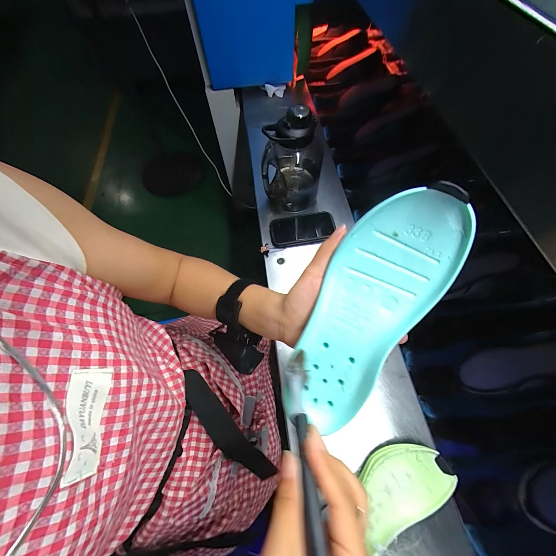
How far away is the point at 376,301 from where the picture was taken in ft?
0.71

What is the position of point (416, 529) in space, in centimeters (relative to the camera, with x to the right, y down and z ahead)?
(20.4, 37.1, 36.8)

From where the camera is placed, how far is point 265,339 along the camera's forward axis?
1.696ft

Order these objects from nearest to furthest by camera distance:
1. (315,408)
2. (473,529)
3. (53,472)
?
(53,472) < (315,408) < (473,529)

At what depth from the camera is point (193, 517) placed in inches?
11.87

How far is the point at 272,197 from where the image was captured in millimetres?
635

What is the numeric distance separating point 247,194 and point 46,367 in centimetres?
134.7

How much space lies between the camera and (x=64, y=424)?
156mm

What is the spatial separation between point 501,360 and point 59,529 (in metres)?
0.65

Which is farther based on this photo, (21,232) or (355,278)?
(355,278)

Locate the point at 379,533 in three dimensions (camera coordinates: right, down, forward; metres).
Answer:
(0.140, 0.350, 0.342)

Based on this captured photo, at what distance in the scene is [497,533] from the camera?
399mm

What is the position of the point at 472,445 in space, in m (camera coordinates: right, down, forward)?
(0.381, 0.328, 0.488)

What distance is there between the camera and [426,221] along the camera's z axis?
0.19 meters

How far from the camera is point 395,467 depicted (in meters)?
0.38

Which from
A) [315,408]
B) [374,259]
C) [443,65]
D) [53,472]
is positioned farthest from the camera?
[443,65]

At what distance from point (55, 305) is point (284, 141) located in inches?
17.75

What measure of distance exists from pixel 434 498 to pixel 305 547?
326 millimetres

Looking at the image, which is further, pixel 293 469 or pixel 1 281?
pixel 293 469

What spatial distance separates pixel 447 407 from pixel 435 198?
48.2 centimetres

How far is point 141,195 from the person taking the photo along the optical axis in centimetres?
182.1

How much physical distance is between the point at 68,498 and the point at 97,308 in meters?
0.12

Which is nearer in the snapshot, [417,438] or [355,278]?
[355,278]
